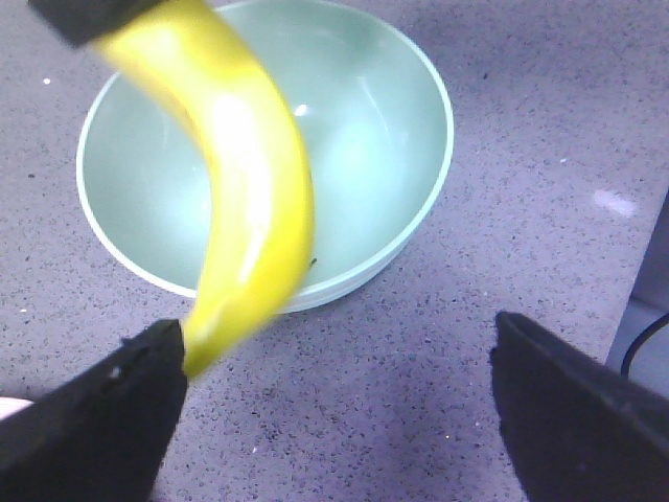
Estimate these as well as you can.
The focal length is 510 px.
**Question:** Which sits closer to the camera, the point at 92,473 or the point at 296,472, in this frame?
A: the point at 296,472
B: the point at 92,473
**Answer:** B

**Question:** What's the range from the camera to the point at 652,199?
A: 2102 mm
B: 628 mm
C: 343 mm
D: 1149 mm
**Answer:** C

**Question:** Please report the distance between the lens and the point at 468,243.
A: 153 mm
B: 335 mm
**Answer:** B

